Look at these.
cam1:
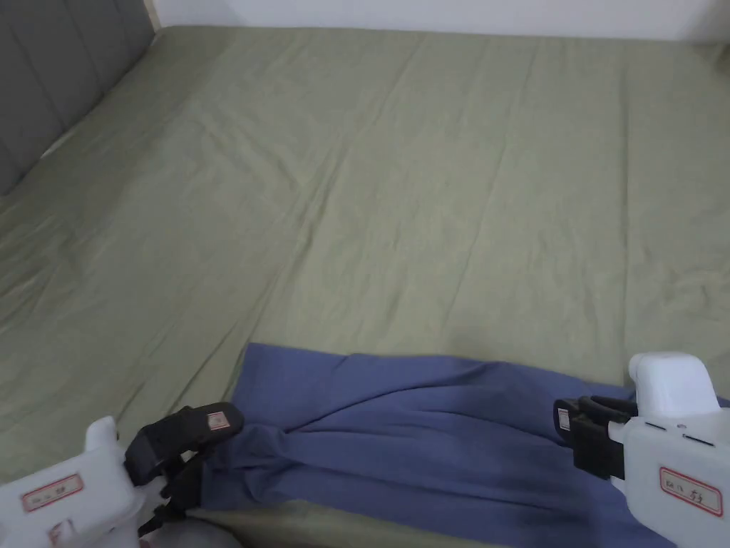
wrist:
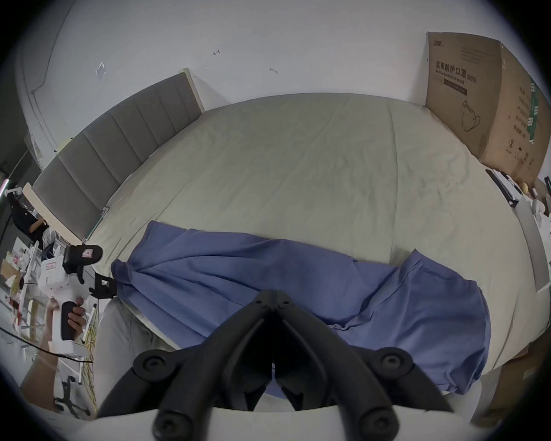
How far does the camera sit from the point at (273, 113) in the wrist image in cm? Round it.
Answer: 62 centimeters
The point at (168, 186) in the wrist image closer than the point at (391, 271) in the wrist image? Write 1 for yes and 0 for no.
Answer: 0
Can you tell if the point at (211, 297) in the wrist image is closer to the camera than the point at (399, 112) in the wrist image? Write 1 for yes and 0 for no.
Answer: 1
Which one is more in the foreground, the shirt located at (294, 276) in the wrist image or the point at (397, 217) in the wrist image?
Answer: The shirt located at (294, 276) in the wrist image
